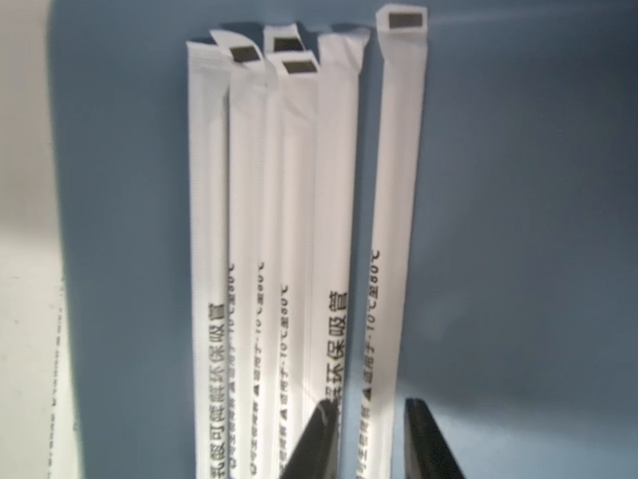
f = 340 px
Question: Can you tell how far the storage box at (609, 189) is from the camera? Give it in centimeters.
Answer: 8.1 cm.

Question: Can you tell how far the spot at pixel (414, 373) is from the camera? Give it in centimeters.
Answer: 10.8 cm.

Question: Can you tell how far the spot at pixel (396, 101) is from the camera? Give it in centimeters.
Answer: 9.5 cm.

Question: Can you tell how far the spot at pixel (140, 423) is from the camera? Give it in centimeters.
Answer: 12.4 cm.

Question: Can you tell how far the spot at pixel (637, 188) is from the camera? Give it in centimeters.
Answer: 7.9 cm.

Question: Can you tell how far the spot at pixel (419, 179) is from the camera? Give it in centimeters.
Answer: 9.8 cm.

